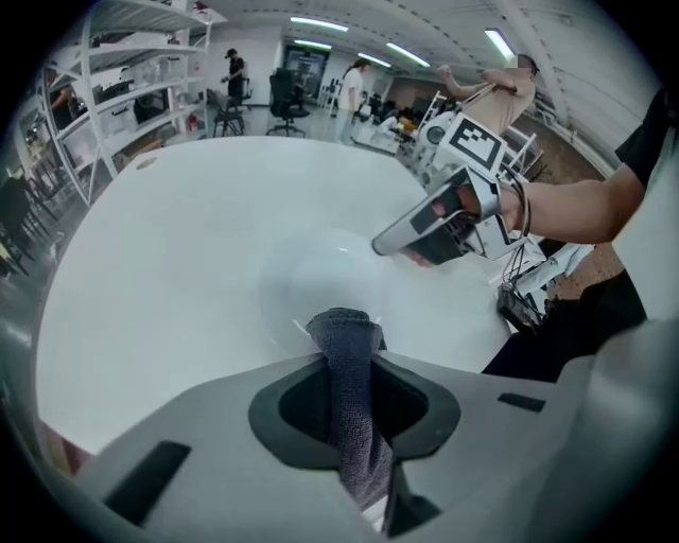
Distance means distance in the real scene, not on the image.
Query: Please compute the straight-line distance between point (398, 305) and point (238, 209). Answer in a sentence.
Result: Going straight from point (398, 305) to point (238, 209) covers 0.256 metres.
Query: camera to point (330, 264) longer than camera to point (302, 161)?
Result: No.
Query: What is the distance between the camera and point (398, 305)? Answer in a sentence.
Result: Looking through the camera, point (398, 305) is about 0.197 metres away.
Query: Along the viewing direction, how far away is point (238, 209)? Answer in a sentence.
Result: In camera coordinates, point (238, 209) has a depth of 0.196 metres.
Query: Given point (259, 322) and point (404, 260), return the one farther from the camera. Answer in a sentence.
Result: Of point (259, 322) and point (404, 260), the one with the larger depth is point (404, 260).
